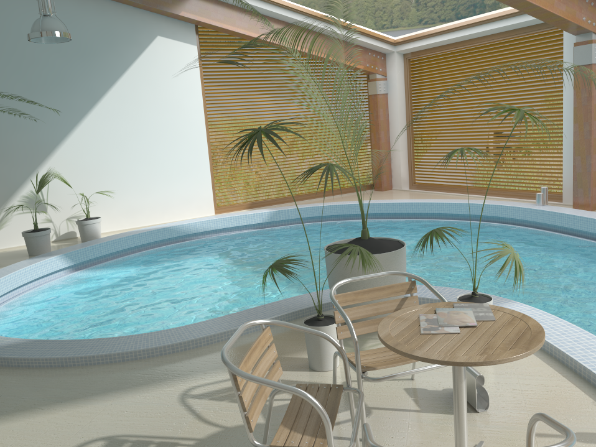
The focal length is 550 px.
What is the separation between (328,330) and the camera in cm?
366

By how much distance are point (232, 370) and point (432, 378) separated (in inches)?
68.8

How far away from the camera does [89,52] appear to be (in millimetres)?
9478

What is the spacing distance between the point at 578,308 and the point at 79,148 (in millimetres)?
8057

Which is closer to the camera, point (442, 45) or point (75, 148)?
point (75, 148)

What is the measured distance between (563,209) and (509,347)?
6946 mm

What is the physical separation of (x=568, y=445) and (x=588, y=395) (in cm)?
190

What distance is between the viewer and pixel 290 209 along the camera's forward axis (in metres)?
10.6

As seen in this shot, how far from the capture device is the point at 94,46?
31.2 feet

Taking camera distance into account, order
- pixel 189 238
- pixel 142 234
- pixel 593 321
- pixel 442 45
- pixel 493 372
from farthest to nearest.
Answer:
pixel 442 45, pixel 189 238, pixel 142 234, pixel 593 321, pixel 493 372

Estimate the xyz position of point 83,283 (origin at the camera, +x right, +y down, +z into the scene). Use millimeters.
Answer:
(-2936, 827, 7573)

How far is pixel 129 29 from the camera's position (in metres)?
9.77

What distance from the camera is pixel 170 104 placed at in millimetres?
10287

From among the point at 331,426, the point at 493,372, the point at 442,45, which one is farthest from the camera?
the point at 442,45

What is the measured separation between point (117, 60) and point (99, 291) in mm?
4597

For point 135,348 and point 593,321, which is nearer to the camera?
point 135,348

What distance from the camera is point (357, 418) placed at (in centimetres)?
244

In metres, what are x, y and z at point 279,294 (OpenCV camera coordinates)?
(-0.22, 0.82, 6.36)

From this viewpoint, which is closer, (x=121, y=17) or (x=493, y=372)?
(x=493, y=372)

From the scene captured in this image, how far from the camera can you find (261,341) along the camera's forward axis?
8.62 ft

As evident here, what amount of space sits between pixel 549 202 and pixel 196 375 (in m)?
7.54

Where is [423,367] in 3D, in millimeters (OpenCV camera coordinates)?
(657, 752, 2877)

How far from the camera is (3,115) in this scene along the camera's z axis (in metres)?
8.93
